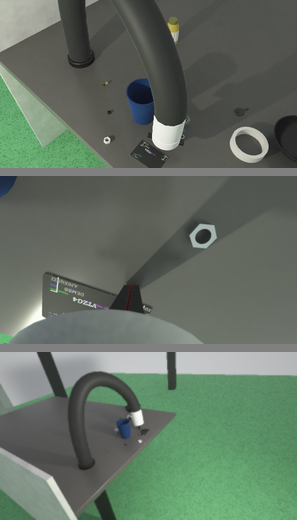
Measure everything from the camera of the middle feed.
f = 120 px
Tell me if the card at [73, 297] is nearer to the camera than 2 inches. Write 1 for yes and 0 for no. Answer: 0
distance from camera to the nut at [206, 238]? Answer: 2.7 inches
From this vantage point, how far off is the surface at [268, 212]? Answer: 2.6 inches
